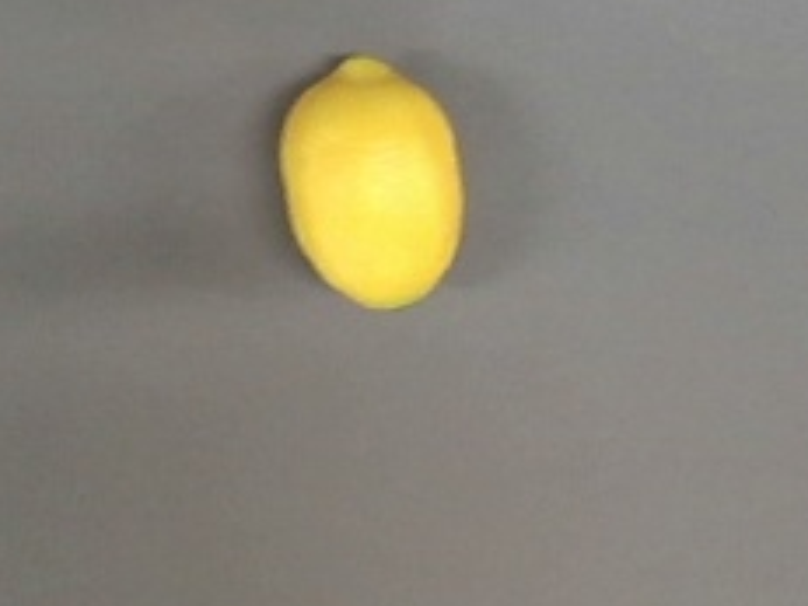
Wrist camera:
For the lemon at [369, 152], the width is 60 millimetres.
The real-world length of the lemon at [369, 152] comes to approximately 89 millimetres.
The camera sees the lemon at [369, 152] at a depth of 462 millimetres.
